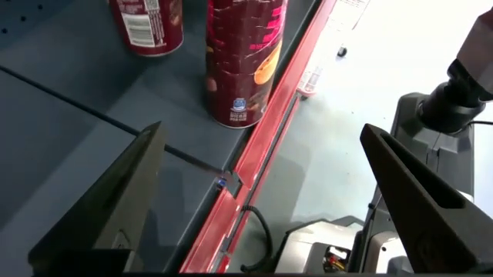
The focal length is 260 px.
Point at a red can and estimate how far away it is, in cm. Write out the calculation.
Location: (148, 18)
Edge pixels: (119, 28), (182, 28)
Span in the image = 182 - 119 = 63 px
True span ≈ 6.3 cm
Distance = focal length * true span / span in the image = 260 * 6.3 / 63 = 26.0 cm
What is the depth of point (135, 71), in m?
0.294
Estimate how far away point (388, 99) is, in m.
1.654
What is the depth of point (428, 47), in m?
1.990
